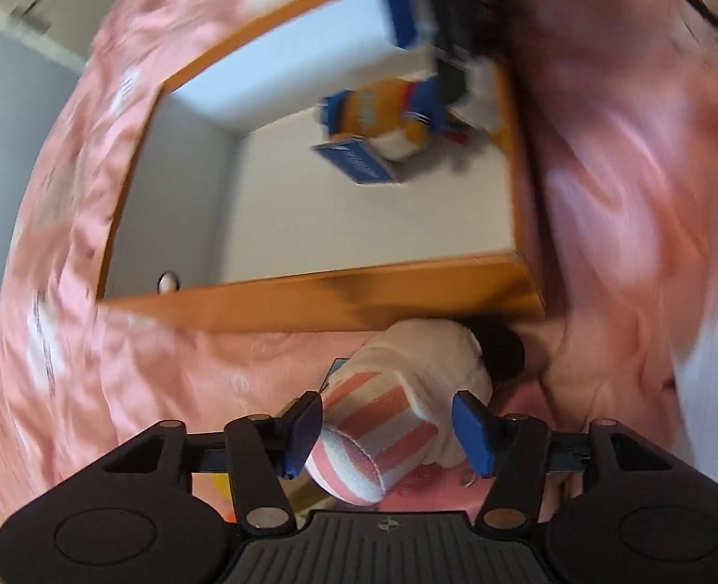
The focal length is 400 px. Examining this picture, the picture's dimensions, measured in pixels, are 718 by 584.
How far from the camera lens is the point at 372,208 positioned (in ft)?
0.989

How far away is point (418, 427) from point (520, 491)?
0.075 m

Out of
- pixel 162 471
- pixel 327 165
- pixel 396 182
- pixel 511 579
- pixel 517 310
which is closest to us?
pixel 511 579

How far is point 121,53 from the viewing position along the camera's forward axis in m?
0.812

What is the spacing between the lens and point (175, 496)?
2.43 inches

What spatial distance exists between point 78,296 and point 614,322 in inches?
24.75

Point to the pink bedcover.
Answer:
(656, 214)

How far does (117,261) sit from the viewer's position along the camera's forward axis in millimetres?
289

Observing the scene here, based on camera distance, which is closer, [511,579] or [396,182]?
[511,579]

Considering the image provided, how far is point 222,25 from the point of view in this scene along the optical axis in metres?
0.375

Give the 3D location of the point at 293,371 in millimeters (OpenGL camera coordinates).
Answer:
(-49, -59, -294)

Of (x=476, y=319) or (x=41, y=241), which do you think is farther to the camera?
(x=41, y=241)

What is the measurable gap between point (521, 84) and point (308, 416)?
0.219 m

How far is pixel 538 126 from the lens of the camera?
208 mm

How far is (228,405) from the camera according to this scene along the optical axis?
310mm

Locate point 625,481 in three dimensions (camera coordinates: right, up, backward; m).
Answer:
(0.050, -0.036, -0.058)

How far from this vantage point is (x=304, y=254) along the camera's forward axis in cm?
32.8

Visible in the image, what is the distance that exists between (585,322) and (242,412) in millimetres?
249
